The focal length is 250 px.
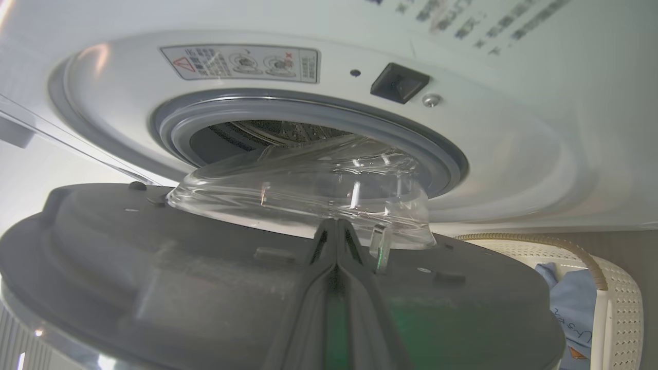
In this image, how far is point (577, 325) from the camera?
320mm

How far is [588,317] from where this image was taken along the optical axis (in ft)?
1.04

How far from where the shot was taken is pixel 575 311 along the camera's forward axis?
33.0 cm

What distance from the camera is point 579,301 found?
33.4 cm

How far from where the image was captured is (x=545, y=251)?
421 mm

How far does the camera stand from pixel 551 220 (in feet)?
0.93

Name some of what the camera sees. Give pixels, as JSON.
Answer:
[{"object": "white washing machine", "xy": [514, 154]}]

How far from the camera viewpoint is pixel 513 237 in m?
0.39
